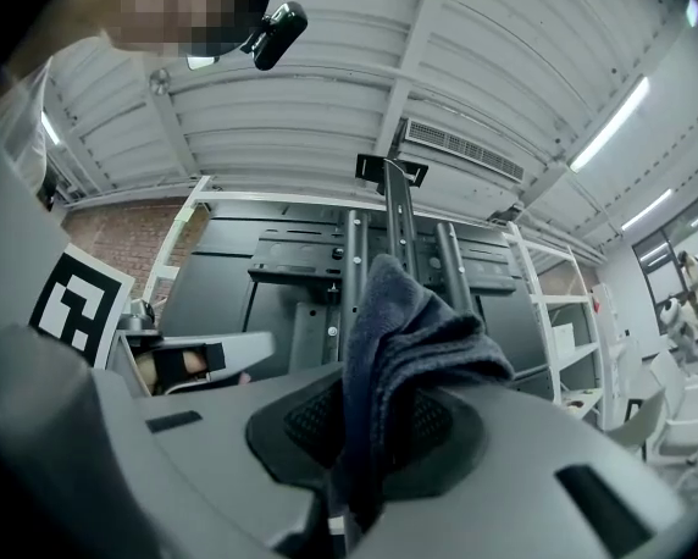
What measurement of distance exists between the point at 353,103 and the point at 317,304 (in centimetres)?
161.3

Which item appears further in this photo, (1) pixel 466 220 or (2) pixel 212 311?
(1) pixel 466 220

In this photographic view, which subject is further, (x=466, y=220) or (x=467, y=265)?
(x=466, y=220)

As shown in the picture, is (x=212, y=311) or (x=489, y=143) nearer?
(x=212, y=311)

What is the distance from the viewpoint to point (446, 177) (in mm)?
1325

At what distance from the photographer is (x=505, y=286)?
1.266 feet

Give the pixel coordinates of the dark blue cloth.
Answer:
(404,333)

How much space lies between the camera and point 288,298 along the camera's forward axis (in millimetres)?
429

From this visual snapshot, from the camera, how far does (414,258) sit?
0.393 meters

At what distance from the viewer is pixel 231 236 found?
508 mm

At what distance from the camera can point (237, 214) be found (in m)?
0.558

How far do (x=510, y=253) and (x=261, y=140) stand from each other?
2.110 metres

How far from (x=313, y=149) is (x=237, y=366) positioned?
6.365 feet

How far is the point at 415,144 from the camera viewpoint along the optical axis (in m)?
1.140

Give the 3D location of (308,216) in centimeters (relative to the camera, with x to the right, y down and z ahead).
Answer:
(-13.1, -19.7, 56.2)

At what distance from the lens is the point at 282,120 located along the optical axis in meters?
1.266

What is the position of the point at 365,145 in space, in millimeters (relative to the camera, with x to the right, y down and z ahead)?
(128, -1225, 1463)

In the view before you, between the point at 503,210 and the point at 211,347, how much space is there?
2359mm
